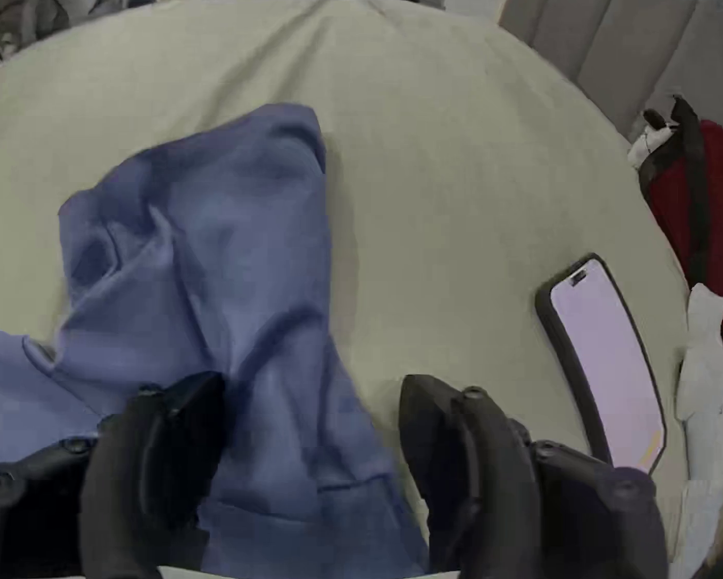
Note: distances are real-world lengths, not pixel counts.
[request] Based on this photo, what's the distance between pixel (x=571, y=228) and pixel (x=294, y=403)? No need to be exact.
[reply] Going straight from pixel (x=571, y=228) to pixel (x=294, y=403) covers 21 cm.
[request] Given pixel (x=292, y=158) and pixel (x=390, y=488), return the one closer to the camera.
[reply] Weighing pixel (x=292, y=158) against pixel (x=390, y=488) for camera distance, the nearer is pixel (x=390, y=488).
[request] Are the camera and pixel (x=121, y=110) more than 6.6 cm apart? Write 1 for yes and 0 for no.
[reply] 1
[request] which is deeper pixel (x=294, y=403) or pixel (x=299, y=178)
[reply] Measured from the camera, the farther of pixel (x=294, y=403) and pixel (x=299, y=178) is pixel (x=299, y=178).
